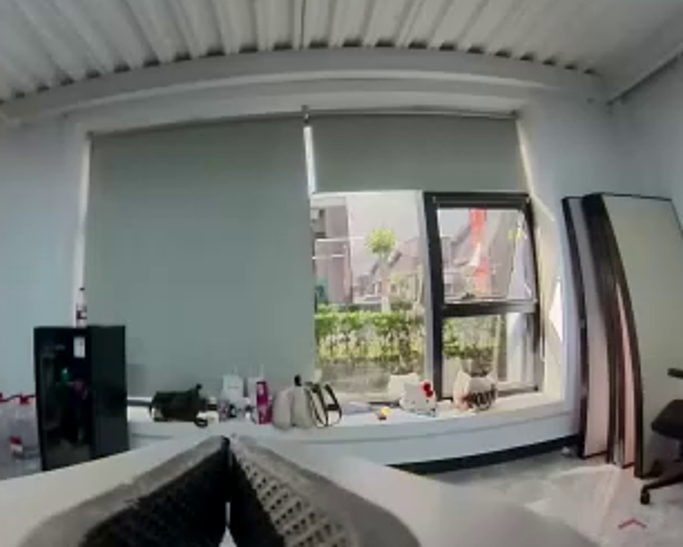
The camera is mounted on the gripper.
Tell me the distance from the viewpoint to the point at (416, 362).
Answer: 259.8 cm.
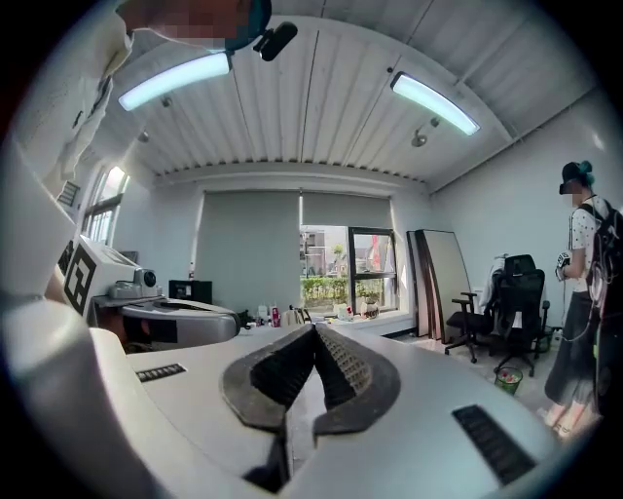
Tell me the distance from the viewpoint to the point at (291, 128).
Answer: 166.0 cm.
